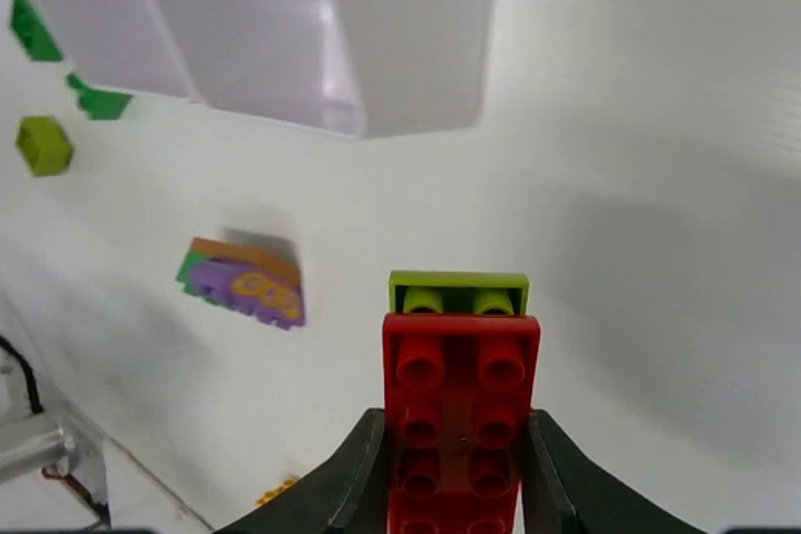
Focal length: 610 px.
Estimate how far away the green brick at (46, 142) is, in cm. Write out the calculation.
Real size ≈ 3.5 cm
Opposite edges: (24, 155), (64, 133)
Apparent size = √((64 − 24)² + (155 − 133)²) = 46 px
Depth = focal length × real size / apparent size = 610 × 3.5 / 46 = 46.4 cm
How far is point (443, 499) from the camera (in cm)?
14.1
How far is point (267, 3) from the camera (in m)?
0.260
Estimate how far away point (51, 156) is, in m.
0.447
